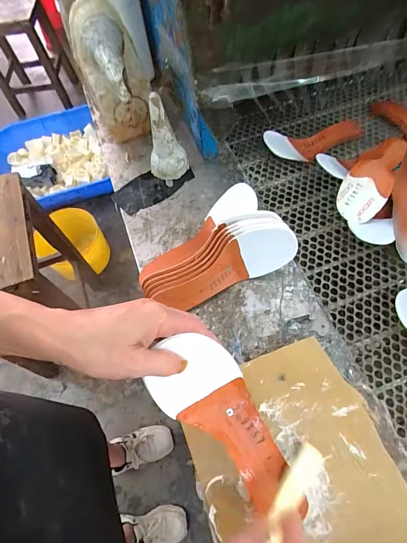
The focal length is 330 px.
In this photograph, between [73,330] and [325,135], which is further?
[325,135]

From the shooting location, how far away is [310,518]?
32.6 cm

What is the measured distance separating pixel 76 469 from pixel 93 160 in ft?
4.516

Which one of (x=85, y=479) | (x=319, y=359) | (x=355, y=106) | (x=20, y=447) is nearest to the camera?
(x=319, y=359)

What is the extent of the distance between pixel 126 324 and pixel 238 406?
15.5 cm

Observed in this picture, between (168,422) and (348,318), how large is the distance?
82.1 centimetres

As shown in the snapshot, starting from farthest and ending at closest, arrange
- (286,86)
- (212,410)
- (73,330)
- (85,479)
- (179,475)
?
(179,475), (85,479), (286,86), (212,410), (73,330)

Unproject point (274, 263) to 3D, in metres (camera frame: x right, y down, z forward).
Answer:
(0.102, -0.011, 0.478)

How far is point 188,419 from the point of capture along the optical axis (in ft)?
1.019

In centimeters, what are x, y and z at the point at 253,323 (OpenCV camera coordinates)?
(7.4, 7.7, 48.6)

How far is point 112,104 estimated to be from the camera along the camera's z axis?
605mm

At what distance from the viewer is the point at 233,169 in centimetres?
62.0

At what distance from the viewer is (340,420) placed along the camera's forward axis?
356 millimetres

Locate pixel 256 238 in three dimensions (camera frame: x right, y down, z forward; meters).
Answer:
(0.074, -0.046, 0.461)

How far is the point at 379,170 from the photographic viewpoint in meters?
0.538

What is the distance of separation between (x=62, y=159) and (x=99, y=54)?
1.185 meters

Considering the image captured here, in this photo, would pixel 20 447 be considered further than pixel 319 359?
Yes

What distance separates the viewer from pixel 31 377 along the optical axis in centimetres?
117.4

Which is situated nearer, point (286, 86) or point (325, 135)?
point (286, 86)

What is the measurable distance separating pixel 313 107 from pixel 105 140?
437 mm

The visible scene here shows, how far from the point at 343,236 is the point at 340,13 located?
0.322 metres

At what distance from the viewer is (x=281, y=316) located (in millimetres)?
486

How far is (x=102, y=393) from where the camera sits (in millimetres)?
1158
